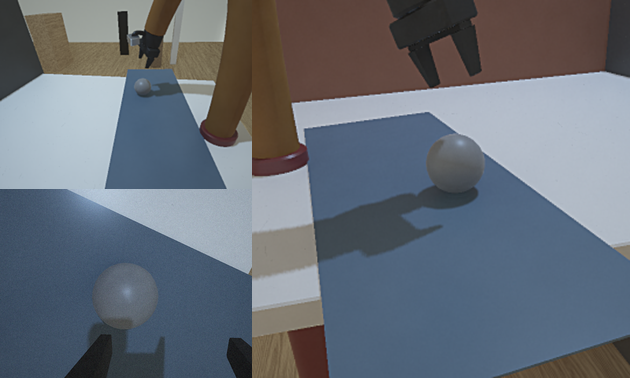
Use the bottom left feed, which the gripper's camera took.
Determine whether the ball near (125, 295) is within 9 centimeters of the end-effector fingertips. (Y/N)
Y
